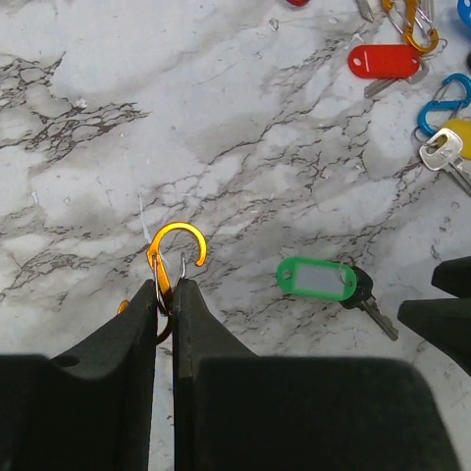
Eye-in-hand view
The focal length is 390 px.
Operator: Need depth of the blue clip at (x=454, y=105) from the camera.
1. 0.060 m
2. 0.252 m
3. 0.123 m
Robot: 2
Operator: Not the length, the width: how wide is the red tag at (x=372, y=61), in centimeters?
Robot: 2.1 cm
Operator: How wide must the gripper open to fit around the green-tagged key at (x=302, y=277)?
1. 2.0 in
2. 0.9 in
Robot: 2
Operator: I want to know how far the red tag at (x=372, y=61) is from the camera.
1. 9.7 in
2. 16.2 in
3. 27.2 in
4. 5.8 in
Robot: 1
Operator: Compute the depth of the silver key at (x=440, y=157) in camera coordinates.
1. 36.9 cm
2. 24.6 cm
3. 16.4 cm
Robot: 2
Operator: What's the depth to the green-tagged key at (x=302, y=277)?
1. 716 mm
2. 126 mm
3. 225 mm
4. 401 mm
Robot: 3
